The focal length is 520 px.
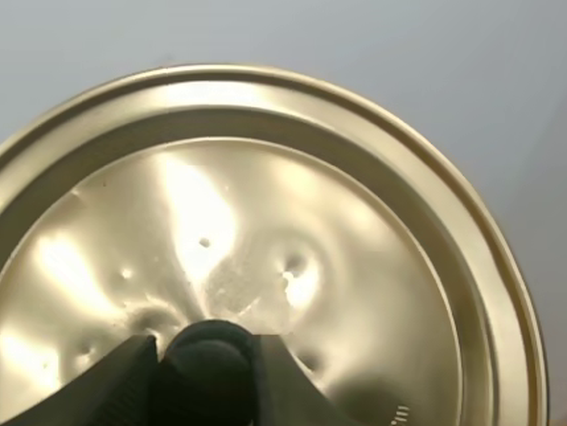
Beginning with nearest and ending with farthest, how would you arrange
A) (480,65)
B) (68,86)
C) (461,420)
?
1. (461,420)
2. (68,86)
3. (480,65)

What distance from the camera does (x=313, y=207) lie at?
14.9 centimetres

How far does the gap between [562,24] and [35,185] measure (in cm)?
49.6

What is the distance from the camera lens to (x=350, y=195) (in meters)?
0.149

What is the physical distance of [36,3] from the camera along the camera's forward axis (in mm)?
351

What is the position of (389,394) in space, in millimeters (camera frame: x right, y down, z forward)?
(29, 50, 141)

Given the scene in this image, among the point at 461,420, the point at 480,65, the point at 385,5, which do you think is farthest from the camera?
the point at 480,65

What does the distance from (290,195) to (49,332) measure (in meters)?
0.079

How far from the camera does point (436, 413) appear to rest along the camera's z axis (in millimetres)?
140

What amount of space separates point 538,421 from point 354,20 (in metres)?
0.359

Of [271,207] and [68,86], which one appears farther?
[68,86]

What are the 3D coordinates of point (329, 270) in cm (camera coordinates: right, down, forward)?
(1.3, 1.6, 14.7)

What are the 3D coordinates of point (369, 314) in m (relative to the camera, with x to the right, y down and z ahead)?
(0.024, 0.028, 0.145)

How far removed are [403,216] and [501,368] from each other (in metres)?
0.047

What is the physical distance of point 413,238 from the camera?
14.7 cm

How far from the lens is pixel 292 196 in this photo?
0.150m

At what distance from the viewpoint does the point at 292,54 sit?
0.415 metres

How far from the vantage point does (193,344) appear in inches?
4.60

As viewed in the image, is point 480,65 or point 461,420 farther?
point 480,65

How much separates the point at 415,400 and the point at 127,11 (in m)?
0.336

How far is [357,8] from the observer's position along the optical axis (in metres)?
0.420

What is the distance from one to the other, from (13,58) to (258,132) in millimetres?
291
